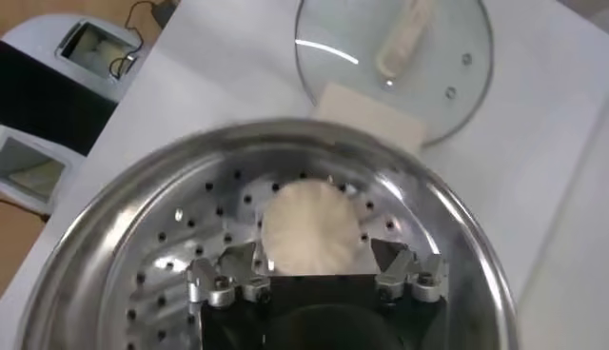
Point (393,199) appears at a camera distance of 26 centimetres.
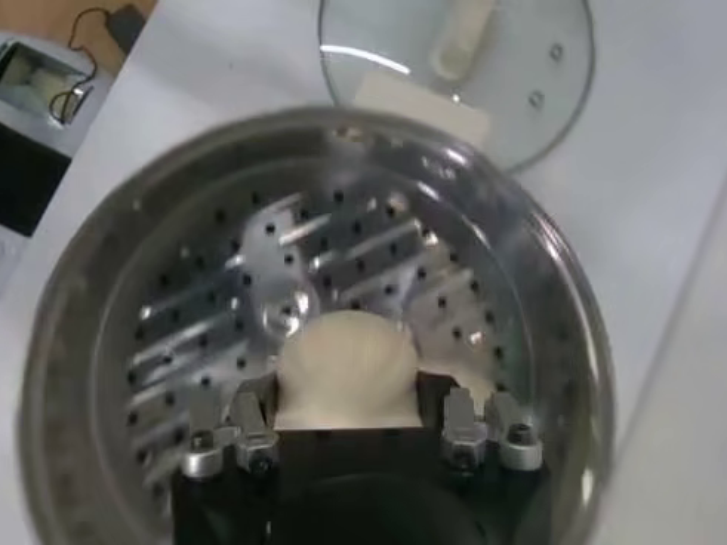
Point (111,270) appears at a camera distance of 28 centimetres.
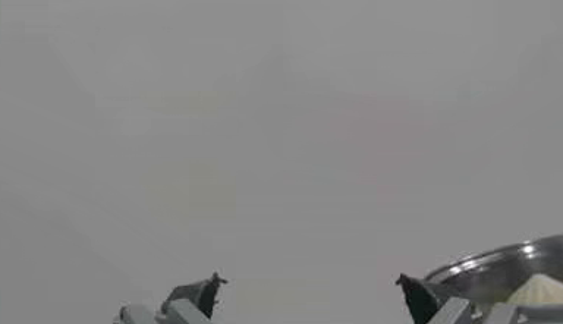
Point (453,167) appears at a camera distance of 69 centimetres.
